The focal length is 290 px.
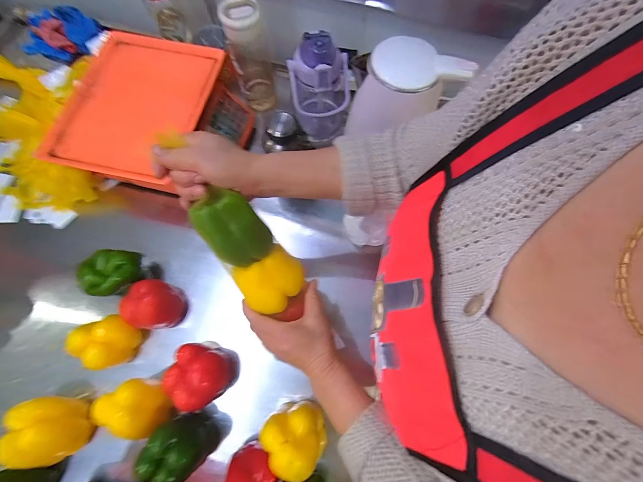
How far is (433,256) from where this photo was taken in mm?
230

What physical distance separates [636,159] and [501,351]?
0.12 m

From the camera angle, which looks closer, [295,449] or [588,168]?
[588,168]

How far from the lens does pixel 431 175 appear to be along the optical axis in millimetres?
256

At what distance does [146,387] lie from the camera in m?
0.42

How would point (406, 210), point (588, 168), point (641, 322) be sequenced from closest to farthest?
point (641, 322) → point (588, 168) → point (406, 210)

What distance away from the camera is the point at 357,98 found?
48.1cm

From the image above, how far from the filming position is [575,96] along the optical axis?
0.525 feet

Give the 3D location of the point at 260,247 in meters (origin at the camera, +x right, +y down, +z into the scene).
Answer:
(-0.076, 0.009, 0.361)

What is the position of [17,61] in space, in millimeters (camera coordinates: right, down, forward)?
(-836, -493, 786)

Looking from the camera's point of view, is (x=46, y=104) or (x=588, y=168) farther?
(x=46, y=104)

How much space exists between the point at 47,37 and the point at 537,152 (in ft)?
3.43

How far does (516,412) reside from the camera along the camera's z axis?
15.7 cm

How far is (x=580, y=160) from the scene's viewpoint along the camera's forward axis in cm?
15.6

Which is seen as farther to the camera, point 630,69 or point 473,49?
point 473,49

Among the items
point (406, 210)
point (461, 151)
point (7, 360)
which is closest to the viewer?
point (461, 151)

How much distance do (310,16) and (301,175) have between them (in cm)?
50.0

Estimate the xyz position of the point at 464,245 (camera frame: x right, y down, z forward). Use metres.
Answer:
(0.106, 0.004, 0.211)

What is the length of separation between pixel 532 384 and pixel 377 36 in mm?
728

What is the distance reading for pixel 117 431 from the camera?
37.2 centimetres

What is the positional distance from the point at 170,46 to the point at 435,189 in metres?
0.62

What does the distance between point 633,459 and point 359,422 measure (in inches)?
10.28

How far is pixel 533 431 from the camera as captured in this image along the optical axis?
149mm
